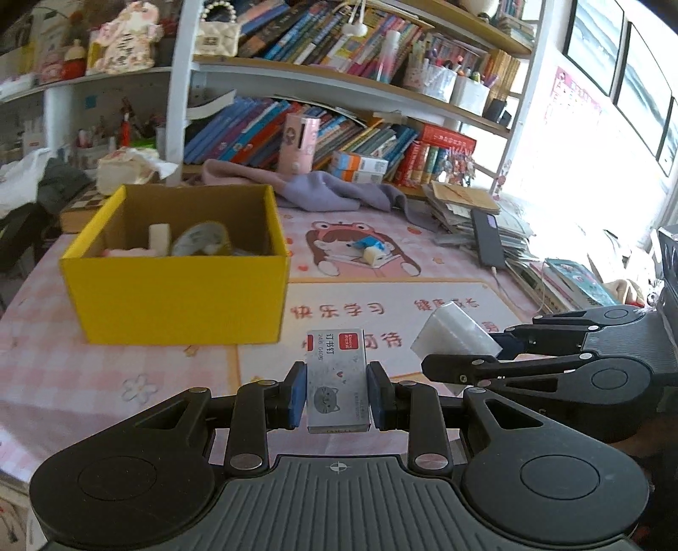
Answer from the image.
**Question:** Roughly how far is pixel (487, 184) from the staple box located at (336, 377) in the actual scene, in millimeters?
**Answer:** 1025 millimeters

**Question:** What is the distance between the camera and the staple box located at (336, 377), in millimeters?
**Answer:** 140 millimeters

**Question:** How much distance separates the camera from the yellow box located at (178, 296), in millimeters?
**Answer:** 281 millimeters

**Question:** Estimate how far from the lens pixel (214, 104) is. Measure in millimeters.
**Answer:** 603 millimeters

